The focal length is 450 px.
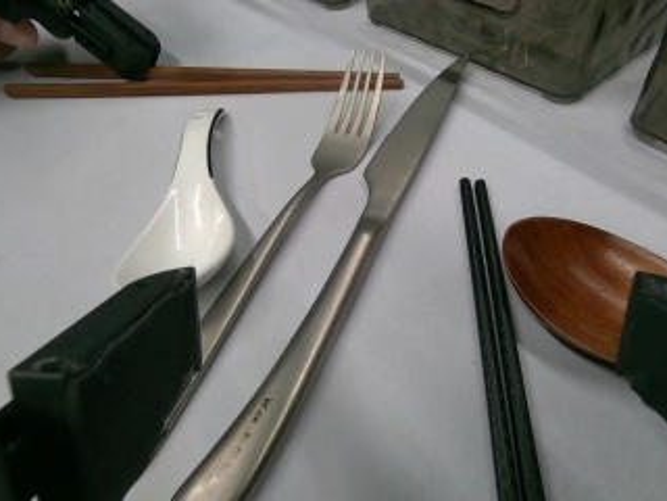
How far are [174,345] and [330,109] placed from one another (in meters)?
0.181

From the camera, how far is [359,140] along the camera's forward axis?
20.4 cm

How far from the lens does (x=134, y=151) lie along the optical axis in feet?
0.778

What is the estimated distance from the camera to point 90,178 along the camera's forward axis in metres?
0.229

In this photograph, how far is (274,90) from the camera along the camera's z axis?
25.0 cm

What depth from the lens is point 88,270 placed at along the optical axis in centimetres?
18.8

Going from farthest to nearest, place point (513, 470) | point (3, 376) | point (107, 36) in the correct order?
point (107, 36), point (3, 376), point (513, 470)

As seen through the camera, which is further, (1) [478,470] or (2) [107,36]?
(2) [107,36]

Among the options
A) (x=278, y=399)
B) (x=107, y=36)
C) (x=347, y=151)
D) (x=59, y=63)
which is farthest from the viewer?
(x=59, y=63)

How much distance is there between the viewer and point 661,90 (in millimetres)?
160

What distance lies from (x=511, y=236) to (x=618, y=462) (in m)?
0.067

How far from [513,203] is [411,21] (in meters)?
0.140

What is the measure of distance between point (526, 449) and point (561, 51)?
0.162m

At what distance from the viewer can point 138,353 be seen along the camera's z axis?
6.5 centimetres

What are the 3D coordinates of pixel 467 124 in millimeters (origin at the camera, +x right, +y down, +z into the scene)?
(61, -57, 202)

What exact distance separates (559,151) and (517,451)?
0.407ft

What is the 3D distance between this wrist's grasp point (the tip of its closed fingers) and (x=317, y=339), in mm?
42

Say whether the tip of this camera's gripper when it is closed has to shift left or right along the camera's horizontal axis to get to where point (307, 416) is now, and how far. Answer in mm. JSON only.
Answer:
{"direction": "left", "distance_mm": 23}

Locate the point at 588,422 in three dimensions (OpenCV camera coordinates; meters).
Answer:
(0.068, 0.046, 0.116)

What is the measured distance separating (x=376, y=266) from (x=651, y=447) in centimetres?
9.5

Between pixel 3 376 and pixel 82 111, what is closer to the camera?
pixel 3 376

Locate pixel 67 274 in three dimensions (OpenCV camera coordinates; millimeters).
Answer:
(-107, 10, 189)

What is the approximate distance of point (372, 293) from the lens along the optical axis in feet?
0.510

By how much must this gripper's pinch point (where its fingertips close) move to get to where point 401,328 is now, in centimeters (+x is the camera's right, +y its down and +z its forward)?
(0.6, 1.7, 3.3)

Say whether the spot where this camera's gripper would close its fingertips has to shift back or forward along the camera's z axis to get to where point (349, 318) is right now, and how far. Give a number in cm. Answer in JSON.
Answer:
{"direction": "forward", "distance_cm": 3.9}

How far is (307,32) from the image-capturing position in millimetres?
290

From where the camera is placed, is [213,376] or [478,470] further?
[213,376]
